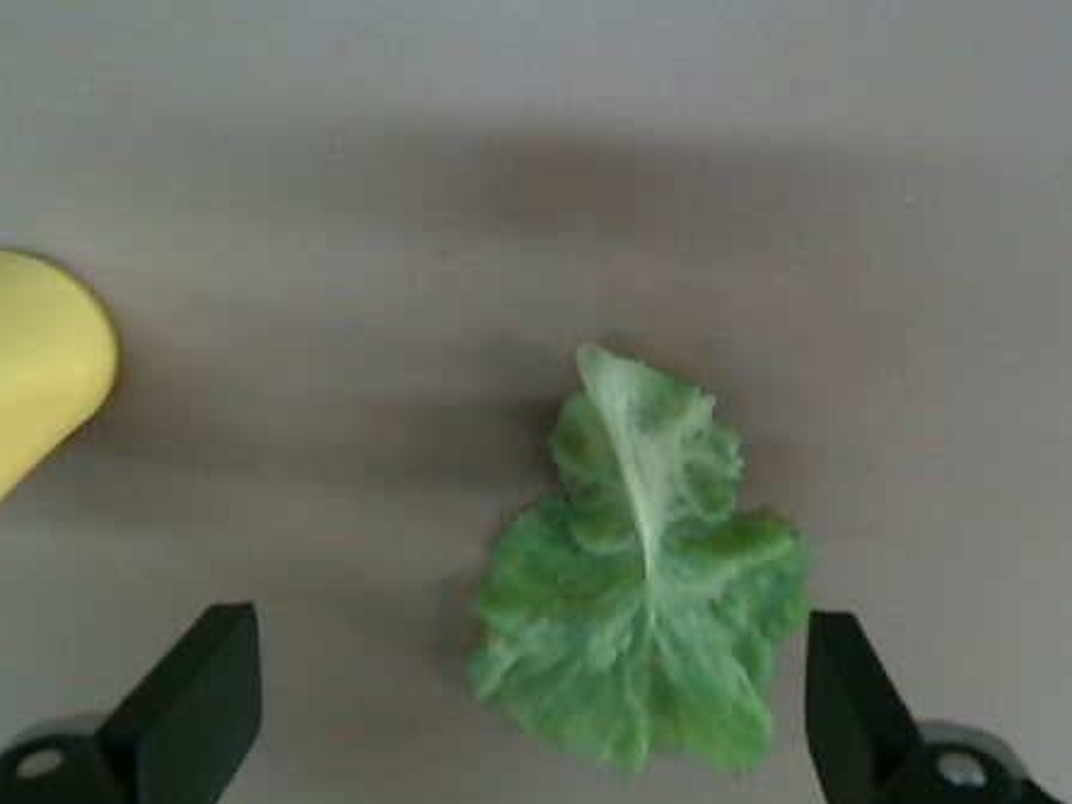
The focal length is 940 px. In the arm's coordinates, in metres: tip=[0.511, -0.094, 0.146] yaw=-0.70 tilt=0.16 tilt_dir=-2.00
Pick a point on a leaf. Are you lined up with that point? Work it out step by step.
Leaf: at (636, 604)
Spot straight below the gripper: (544, 357)
Gap right in the image ≈ 0.029 m
Gap up in the image ≈ -0.084 m
Image right, in the arm's axes = (cos(yaw), sin(yaw)) = (cos(-0.70), sin(-0.70)) = (0.765, -0.644)
Image up, in the arm's axes = (-sin(yaw), cos(yaw)) = (0.644, 0.765)
Move = gap right × image right + gap up × image up = 0.029 × (0.765, -0.644) + (-0.084) × (0.644, 0.765) = (-0.032, -0.083) m
Target = tip + move = (0.511, -0.094) + (-0.032, -0.083) = (0.479, -0.177) m
Length of the move = √((-0.032)² + (-0.083)²) = 0.089 m
Lined up (within 0.02 m)? 0.089 ≥ 0.02, so no
